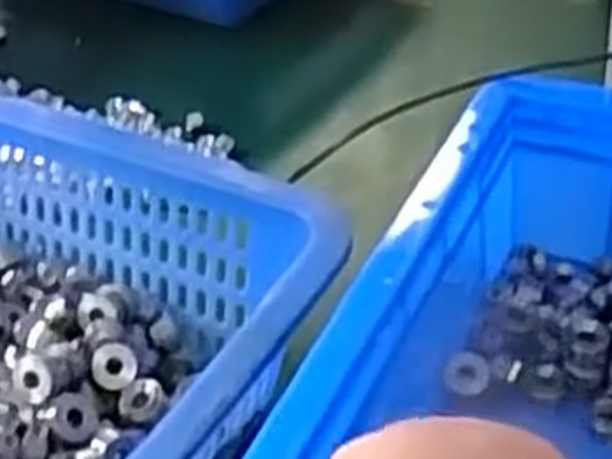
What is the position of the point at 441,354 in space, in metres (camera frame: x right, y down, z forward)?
(0.059, 0.055, 0.566)

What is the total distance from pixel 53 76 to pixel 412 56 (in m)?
0.250

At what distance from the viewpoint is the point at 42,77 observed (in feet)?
2.862

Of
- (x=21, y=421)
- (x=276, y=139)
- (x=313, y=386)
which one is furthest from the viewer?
(x=276, y=139)

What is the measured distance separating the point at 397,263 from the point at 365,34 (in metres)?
0.422

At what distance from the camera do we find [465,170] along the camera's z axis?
0.566 metres

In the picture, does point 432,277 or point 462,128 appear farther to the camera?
point 462,128

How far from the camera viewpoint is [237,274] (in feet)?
1.873

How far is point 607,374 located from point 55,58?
48.8 cm

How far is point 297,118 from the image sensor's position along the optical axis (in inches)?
32.72

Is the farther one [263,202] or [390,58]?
[390,58]

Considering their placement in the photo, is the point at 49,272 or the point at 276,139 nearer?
the point at 49,272

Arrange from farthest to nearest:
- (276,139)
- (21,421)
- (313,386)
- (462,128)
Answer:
(276,139), (462,128), (21,421), (313,386)

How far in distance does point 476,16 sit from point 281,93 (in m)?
0.155

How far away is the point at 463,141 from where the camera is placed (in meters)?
0.583

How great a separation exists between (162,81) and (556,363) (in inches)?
15.60

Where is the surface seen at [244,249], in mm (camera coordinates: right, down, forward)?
(-28, 9, 564)

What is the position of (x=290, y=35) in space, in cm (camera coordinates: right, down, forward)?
(-1.2, -13.8, 90.1)

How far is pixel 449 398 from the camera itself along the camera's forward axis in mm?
561

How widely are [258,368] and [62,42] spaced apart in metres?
0.501

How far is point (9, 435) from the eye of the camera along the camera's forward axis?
50.4 centimetres

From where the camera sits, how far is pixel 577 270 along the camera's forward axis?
0.630 meters

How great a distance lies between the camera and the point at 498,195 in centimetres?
60.9
